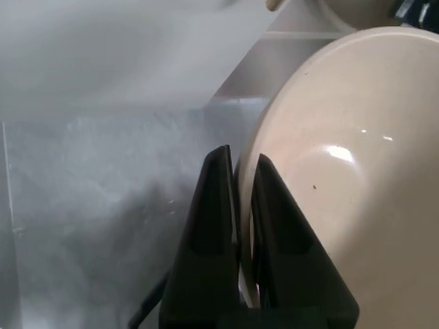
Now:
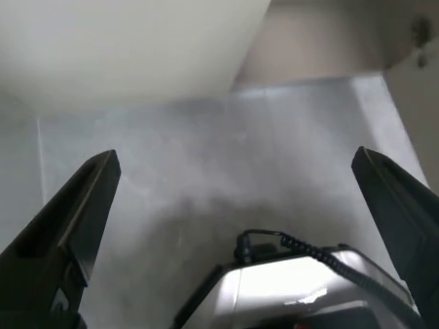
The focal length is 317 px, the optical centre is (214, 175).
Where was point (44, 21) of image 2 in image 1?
[19, 58]
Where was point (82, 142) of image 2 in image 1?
[50, 147]
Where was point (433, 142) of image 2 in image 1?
hidden
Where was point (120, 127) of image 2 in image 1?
[90, 132]
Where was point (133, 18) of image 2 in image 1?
[113, 58]
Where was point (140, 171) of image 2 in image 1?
[110, 178]
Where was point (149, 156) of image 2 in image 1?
[119, 162]
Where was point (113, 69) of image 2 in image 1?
[88, 91]
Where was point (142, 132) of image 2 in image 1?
[113, 139]
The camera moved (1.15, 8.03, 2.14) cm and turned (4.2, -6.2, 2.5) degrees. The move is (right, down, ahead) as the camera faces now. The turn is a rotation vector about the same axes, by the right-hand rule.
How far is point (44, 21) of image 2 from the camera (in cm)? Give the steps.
Same point in image 1: (19, 58)
Lens distortion: small
Without the rotation = (19, 58) rotated by (-4.2, 6.2, -2.5) degrees = (63, 97)
Parallax in y = 97 - 21 = 76 px
Pixels from centre = 97 - 175 = -78 px
Depth = (focal length * move down - pixels from centre * move ahead) / parallax = (317 * 8.03 - (-78) * 2.14) / 76 = (2545.51 - (-166.92)) / 76 = 2712.43 / 76 = 35.7 cm
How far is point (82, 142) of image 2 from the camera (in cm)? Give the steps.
Same point in image 1: (50, 147)
Lens distortion: small
Without the rotation = (50, 147) rotated by (-4.2, 6.2, -2.5) degrees = (91, 177)
Parallax in y = 177 - 142 = 35 px
Pixels from centre = 177 - 175 = 2 px
Depth = (focal length * move down - pixels from centre * move ahead) / parallax = (317 * 8.03 - 2 * 2.14) / 35 = (2545.51 - 4.28) / 35 = 2541.23 / 35 = 72.6 cm
